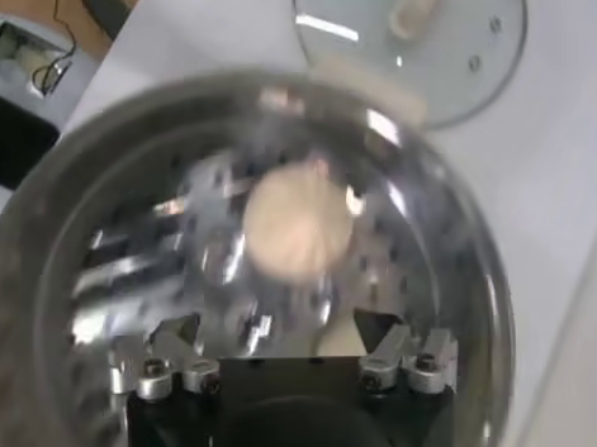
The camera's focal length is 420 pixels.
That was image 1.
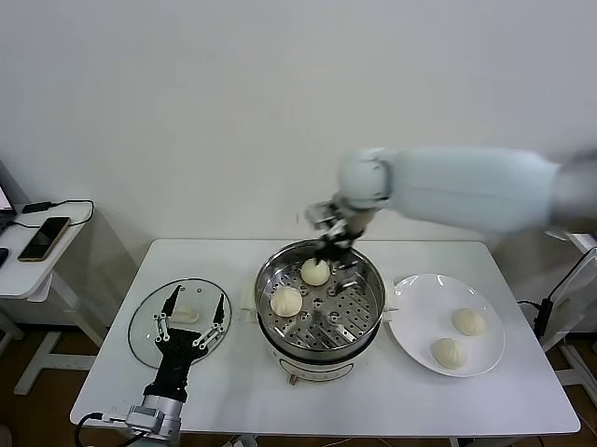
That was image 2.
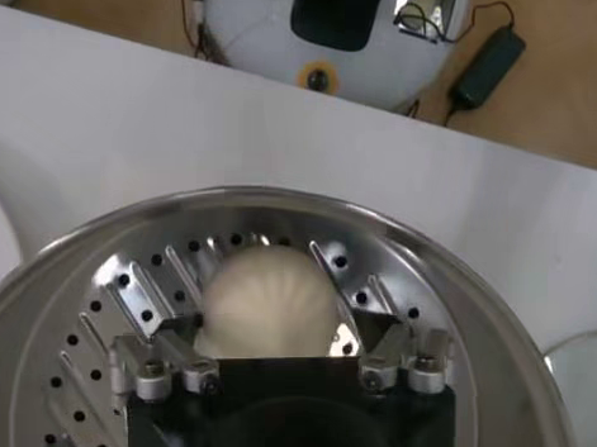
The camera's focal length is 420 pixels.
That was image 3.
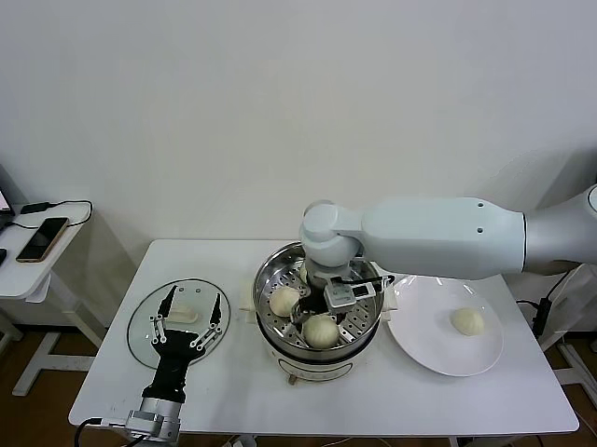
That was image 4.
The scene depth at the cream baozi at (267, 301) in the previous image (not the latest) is 9.0 inches.
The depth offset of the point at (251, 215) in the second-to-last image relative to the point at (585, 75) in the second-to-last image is -38.3 inches.
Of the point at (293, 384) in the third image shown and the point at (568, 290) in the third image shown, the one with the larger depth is the point at (568, 290) in the third image shown.
